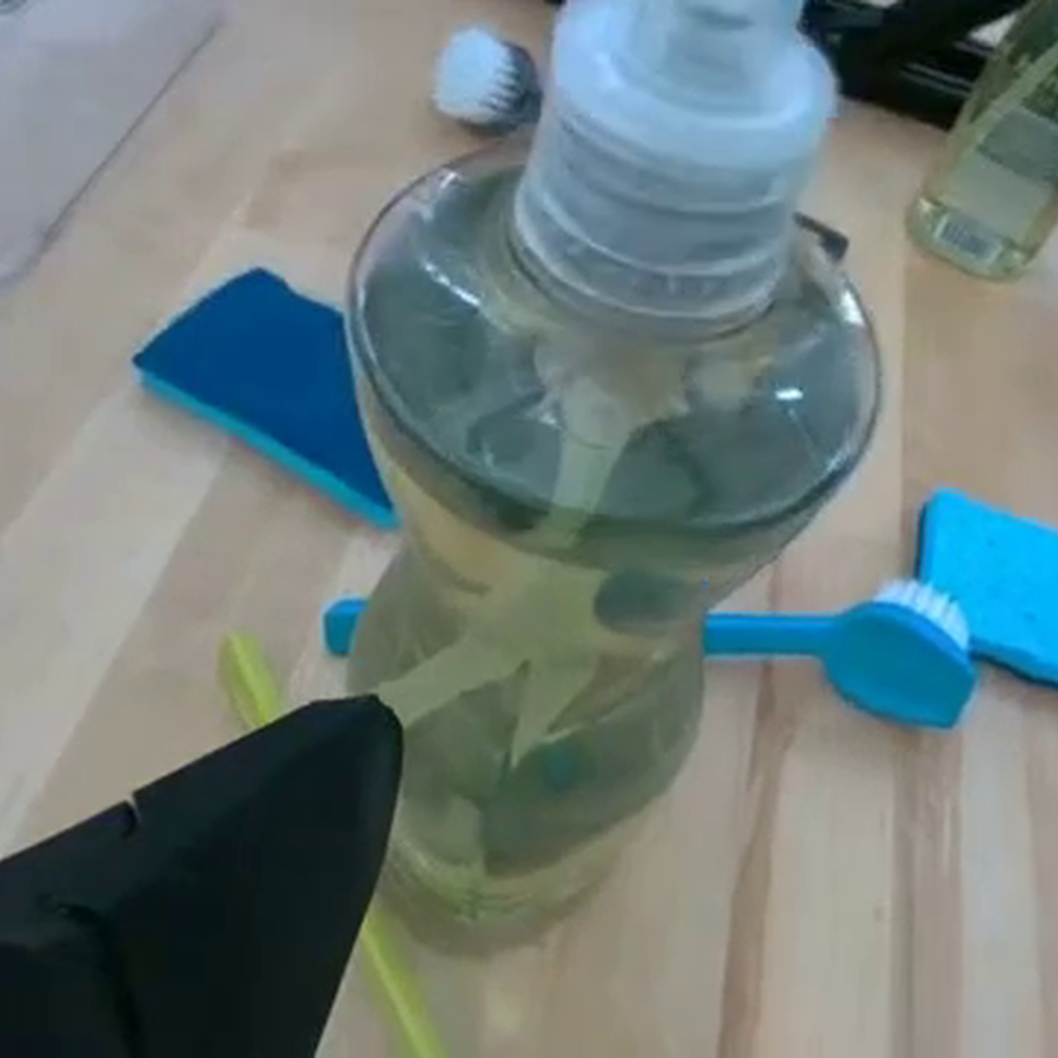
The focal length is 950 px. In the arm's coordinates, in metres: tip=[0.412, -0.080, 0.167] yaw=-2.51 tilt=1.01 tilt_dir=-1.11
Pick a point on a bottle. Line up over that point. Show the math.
Bottle: at (612, 501)
Where the gripper would land: (517, 996)
Error right in the picture: about -0.019 m, ignoring height (the point only appears right of the landing spot because of the viewpoint)
Error up in the picture: about 0.014 m
Picture right, in the arm's axes = (cos(yaw), sin(yaw)) = (cos(-2.51), sin(-2.51)) = (-0.807, -0.590)
Picture up, in the arm's axes = (-sin(yaw), cos(yaw)) = (0.590, -0.807)
Move = error right * picture right + error up * picture up = -0.019 * (-0.807, -0.590) + 0.014 * (0.590, -0.807) = (0.024, 0.000) m
New position = tip + move = (0.412, -0.080) + (0.024, 0.000) = (0.436, -0.080) m
Distance to move = sqrt(0.024^2 + 0.000^2) = 0.024 m
Lined up before moving (within 0.02 m)? 0.024 >= 0.02, so no
